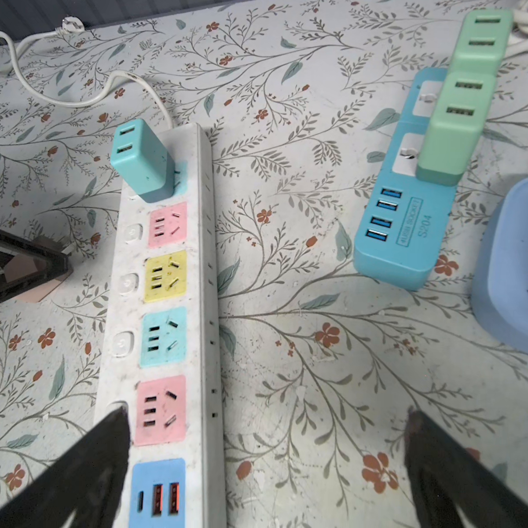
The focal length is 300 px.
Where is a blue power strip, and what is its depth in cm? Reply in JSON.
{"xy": [404, 218], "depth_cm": 18.8}
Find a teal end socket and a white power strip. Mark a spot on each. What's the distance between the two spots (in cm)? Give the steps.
Teal end socket: at (140, 158), depth ≈ 21.0 cm
White power strip: at (146, 343), depth ≈ 20.1 cm
Difference in the image plane ≈ 12.1 cm
Depth difference = 21.0 − 20.1 = 0.9 cm
Straight-line distance = √(difference in the image plane² + depth difference²) = √(12.1² + 0.9²) = 12.1 cm
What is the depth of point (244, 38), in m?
0.359
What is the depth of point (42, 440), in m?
0.226
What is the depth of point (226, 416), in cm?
19.9
